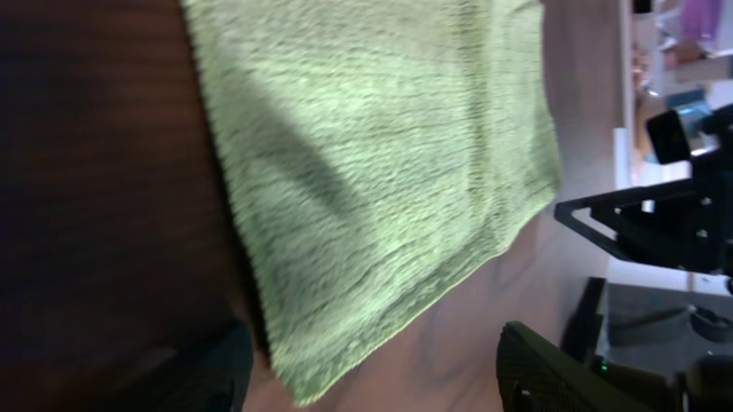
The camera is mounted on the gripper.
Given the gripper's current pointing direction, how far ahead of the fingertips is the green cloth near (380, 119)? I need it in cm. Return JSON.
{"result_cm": 7.1}
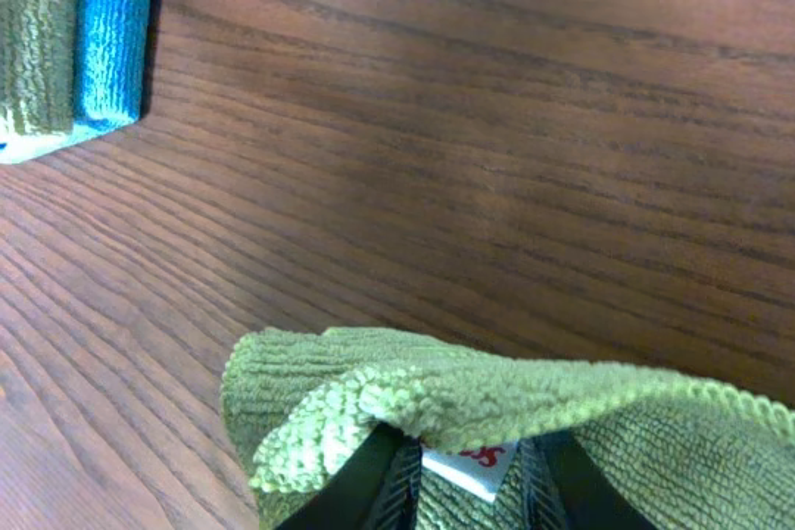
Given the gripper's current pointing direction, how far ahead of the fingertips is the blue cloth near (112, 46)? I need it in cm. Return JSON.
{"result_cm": 12.4}
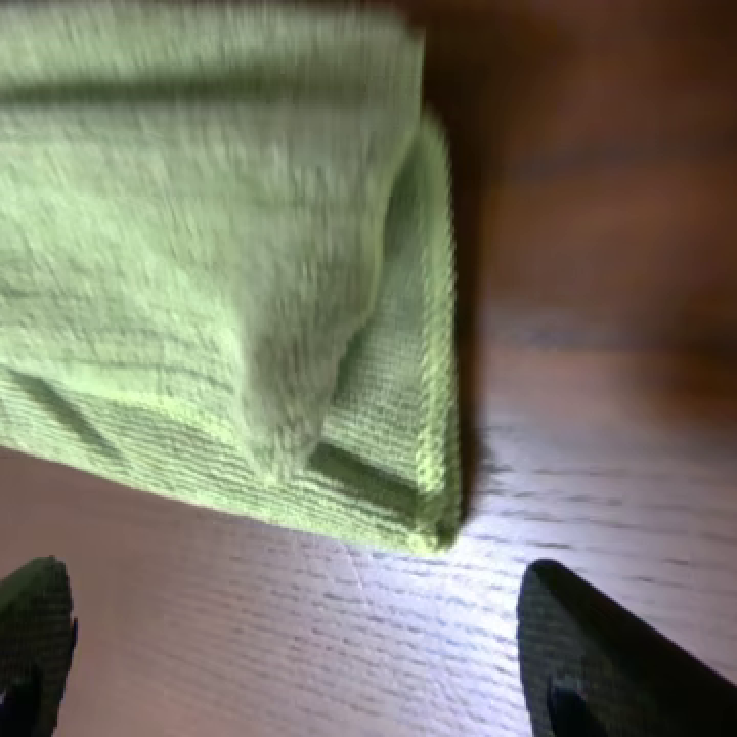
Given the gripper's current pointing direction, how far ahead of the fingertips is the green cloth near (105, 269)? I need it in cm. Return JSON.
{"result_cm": 6.8}
